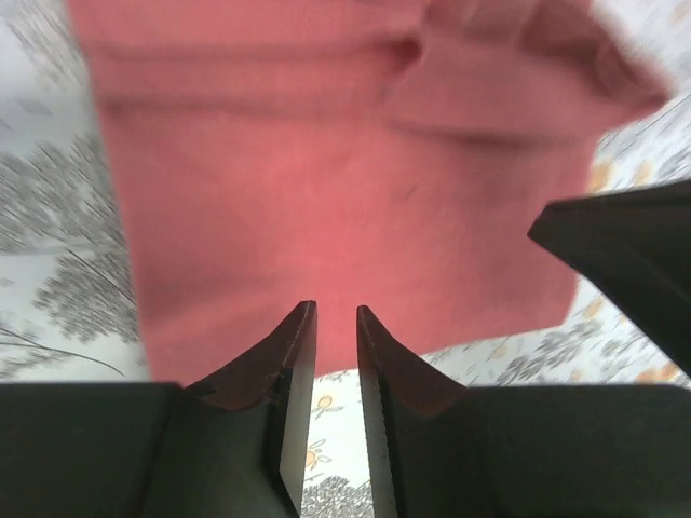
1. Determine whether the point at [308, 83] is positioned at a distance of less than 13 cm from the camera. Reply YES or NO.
NO.
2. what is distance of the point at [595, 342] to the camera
I'd say 33.9 cm.
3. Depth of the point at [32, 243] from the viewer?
Depth: 16.5 cm.
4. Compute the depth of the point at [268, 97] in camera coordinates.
About 17.5 cm.
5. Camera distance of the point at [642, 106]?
It's about 22.1 cm away.
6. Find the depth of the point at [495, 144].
I'd estimate 21.8 cm.
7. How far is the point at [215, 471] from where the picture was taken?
The point at [215, 471] sits about 4.1 cm away.
